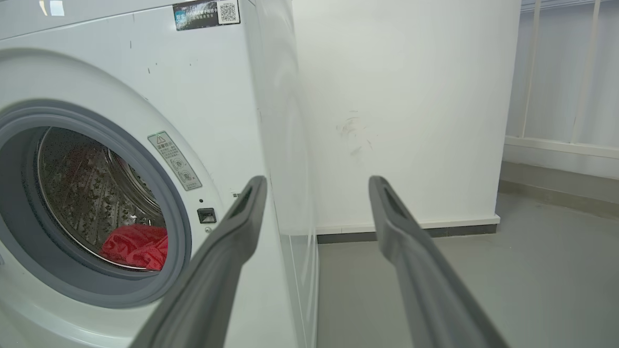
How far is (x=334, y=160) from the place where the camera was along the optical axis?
939mm

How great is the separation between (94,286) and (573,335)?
1.04 metres

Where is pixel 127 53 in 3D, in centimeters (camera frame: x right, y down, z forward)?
(-18.9, -12.5, 26.6)

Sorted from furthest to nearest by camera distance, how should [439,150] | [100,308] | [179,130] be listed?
[439,150]
[100,308]
[179,130]

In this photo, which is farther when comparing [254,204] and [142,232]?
[142,232]

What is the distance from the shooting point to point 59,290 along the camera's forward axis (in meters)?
0.43

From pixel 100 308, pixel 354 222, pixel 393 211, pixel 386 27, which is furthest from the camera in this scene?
pixel 354 222

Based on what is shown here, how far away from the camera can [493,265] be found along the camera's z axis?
84.0 cm

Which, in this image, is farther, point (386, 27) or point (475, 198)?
point (475, 198)

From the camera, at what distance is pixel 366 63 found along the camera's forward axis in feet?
2.67

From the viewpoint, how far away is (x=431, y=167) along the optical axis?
3.004ft

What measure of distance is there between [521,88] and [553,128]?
0.809 feet

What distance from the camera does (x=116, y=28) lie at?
0.26m

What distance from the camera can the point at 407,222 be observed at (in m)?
0.09

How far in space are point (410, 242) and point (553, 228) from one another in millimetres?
1288

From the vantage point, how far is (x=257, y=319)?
0.39m

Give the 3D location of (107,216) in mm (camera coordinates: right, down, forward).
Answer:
(-521, 110, 670)

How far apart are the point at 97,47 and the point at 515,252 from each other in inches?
47.17

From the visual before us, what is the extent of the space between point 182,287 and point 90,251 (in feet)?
2.01

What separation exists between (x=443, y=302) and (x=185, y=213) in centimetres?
35.7

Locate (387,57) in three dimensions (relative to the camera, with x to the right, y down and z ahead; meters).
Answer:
(0.244, -0.367, 0.799)

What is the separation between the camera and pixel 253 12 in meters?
0.28
